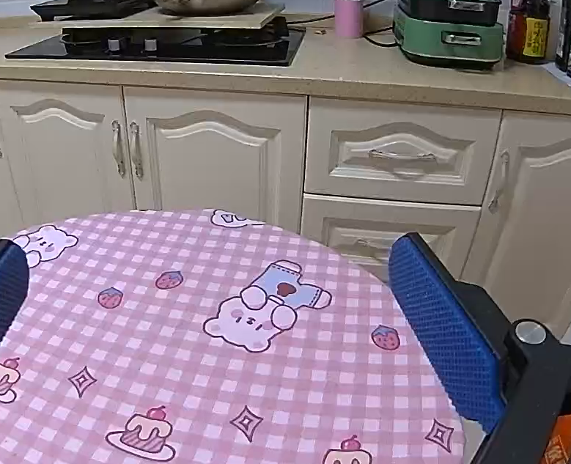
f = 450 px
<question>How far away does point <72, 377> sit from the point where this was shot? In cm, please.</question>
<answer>36.0 cm</answer>
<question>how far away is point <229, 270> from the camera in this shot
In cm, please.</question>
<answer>50.4 cm</answer>
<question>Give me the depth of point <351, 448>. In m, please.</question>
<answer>0.328 m</answer>
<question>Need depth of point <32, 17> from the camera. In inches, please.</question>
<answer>54.5 in</answer>
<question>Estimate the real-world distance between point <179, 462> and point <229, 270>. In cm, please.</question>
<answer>23.9 cm</answer>
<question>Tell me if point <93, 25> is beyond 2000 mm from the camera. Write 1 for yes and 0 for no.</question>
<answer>0</answer>
